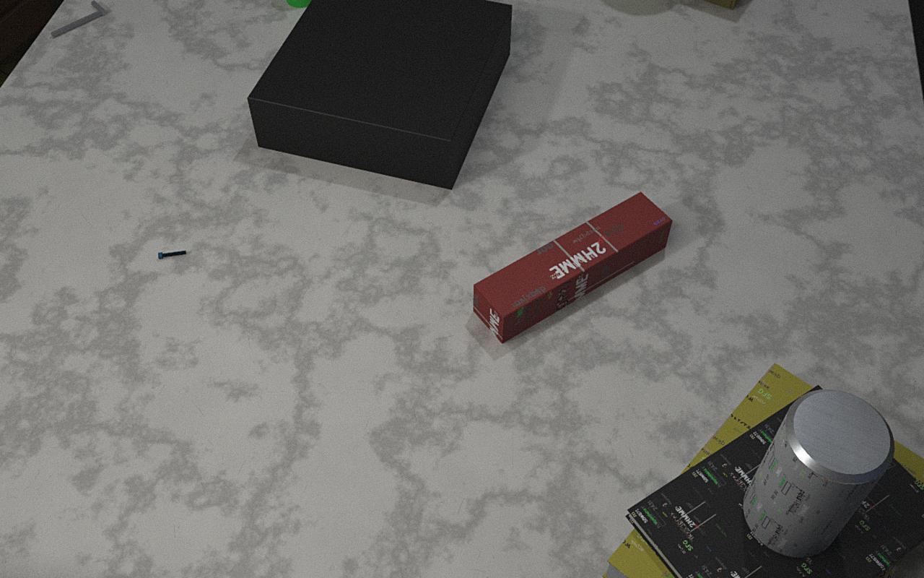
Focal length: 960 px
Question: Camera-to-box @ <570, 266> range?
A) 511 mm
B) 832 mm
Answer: B)

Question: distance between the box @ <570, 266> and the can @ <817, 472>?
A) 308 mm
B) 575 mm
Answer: A)

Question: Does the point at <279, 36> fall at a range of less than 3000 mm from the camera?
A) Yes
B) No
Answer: A)

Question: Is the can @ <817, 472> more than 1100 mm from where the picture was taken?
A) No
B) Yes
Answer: A)

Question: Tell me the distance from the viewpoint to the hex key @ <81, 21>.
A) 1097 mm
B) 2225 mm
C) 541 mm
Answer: A)

